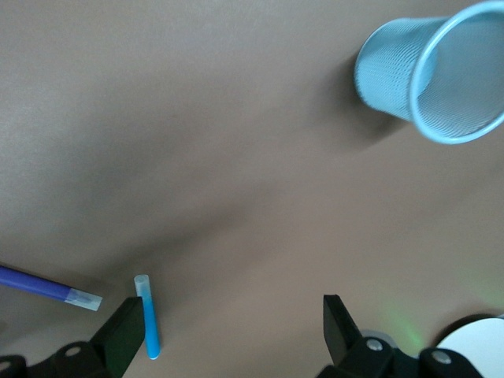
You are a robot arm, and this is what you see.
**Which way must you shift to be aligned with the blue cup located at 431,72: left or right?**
right

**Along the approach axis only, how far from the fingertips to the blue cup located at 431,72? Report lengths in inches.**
approximately 5.1 inches

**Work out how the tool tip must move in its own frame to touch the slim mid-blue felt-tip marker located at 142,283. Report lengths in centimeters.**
11.4 centimeters to the left; 6.8 centimeters down; 17.6 centimeters forward

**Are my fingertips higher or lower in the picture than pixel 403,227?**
lower

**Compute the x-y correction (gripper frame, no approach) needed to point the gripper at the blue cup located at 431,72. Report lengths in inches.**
6.9 inches to the right; 6.0 inches up

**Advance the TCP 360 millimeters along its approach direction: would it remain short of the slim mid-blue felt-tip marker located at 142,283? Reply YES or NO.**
NO

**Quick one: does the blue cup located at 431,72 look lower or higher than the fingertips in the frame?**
higher

